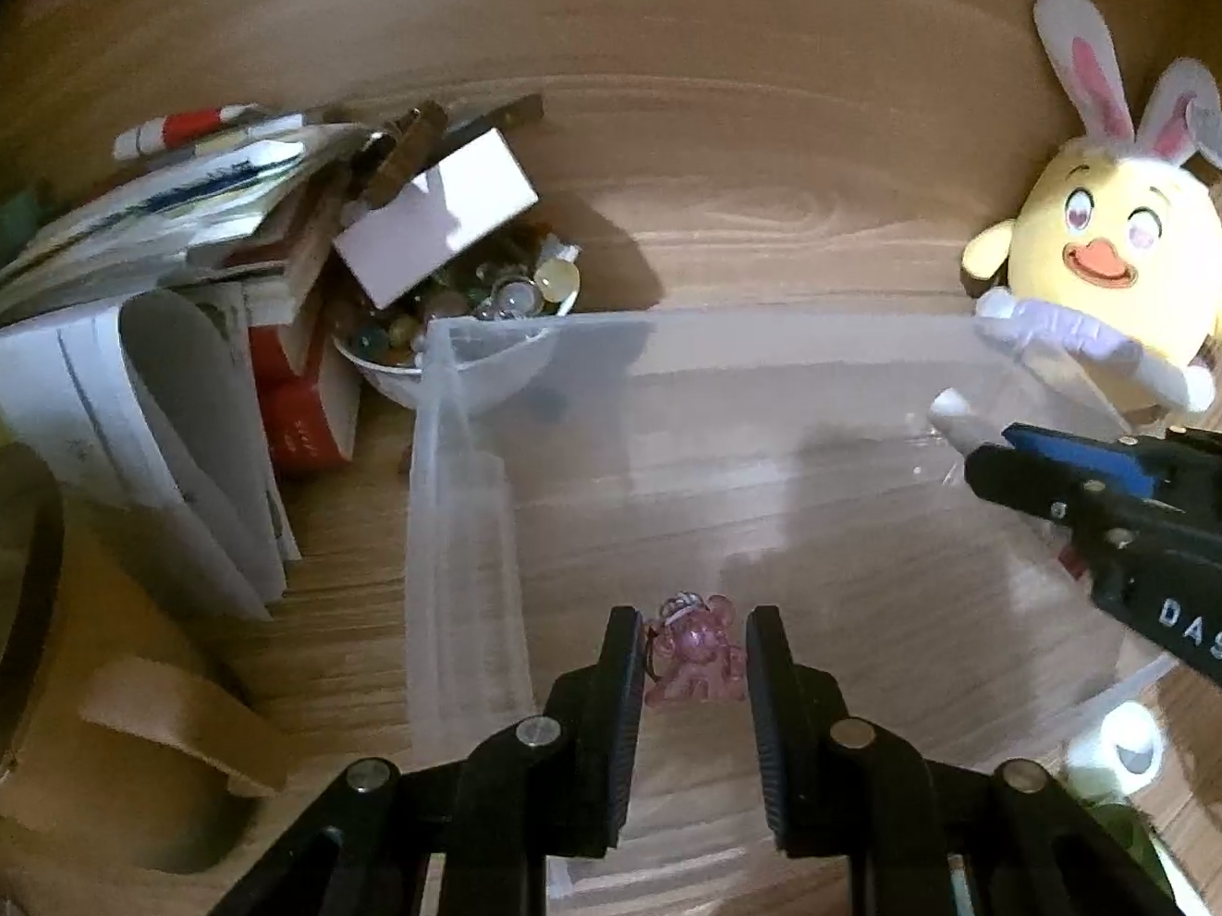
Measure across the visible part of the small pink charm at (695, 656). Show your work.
Actual size: about 2.2 cm
Opposite edges: (695, 592), (695, 698)
Size in pixels = 698 - 592 = 106 px
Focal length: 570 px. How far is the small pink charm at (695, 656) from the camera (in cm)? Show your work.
Distance = focal length * actual size / size in pixels = 570 * 2.2 / 106 = 11.8 cm
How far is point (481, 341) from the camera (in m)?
0.166
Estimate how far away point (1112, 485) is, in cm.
13.1
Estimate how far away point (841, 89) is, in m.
0.245
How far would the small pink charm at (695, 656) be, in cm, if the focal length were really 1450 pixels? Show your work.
Distance = focal length * actual size / size in pixels = 1450 * 2.2 / 106 = 30.1 cm
